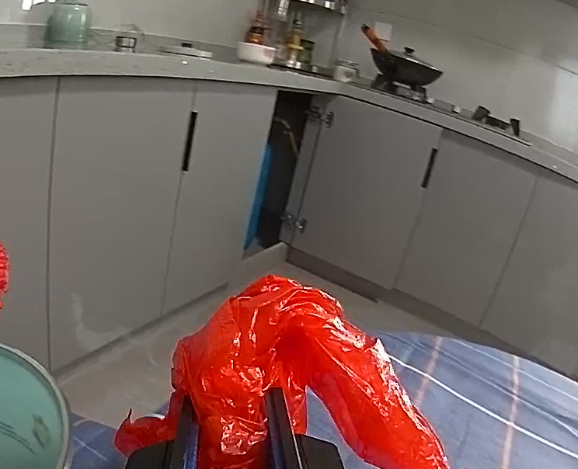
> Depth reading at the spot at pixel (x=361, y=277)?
1.93 m.
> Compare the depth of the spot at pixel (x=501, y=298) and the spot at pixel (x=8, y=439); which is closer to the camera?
The spot at pixel (x=8, y=439).
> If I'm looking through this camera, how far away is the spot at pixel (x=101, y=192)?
0.94 m.
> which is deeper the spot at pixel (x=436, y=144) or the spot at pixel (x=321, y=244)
The spot at pixel (x=321, y=244).
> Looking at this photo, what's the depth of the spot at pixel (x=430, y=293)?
1.82 m.
